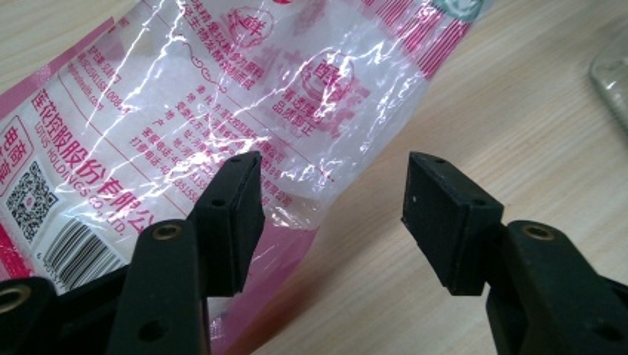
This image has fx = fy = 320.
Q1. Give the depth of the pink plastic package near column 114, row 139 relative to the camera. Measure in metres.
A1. Roughly 0.115 m

